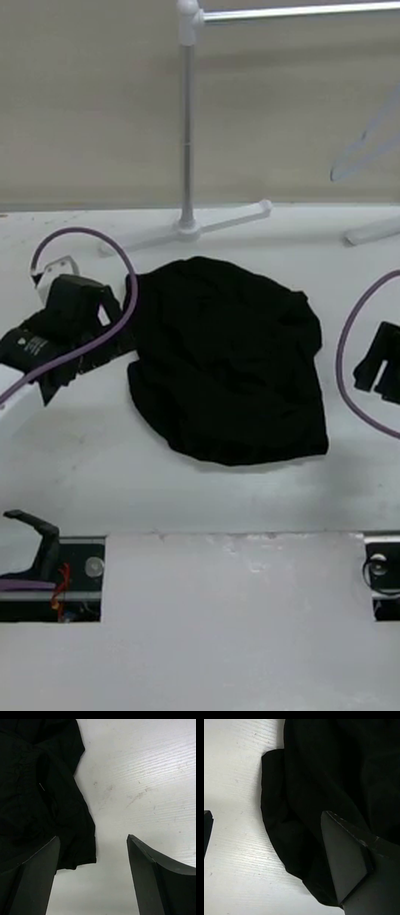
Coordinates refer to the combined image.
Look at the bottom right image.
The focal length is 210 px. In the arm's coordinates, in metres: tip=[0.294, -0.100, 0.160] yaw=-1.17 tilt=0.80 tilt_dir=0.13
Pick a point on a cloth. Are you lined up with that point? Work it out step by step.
Cloth: at (358, 758)
Going straight down, the gripper lands at: (242, 789)
Offset right in the image ≈ 0.144 m
Offset up in the image ≈ 0.041 m
Image right, in the arm's axes = (cos(yaw), sin(yaw)) = (cos(-1.17), sin(-1.17)) = (0.390, -0.921)
Image up, in the arm's axes = (-sin(yaw), cos(yaw)) = (0.921, 0.390)
Move = offset right * image right + offset up * image up = 0.144 * (0.390, -0.921) + 0.041 * (0.921, 0.390) = (0.094, -0.117) m
Goal = tip + move = (0.294, -0.100) + (0.094, -0.117) = (0.388, -0.217) m
Length of the move = sqrt(0.094^2 + (-0.117)^2) = 0.150 m
Lined up (within 0.02 m)? 0.150 >= 0.02, so no
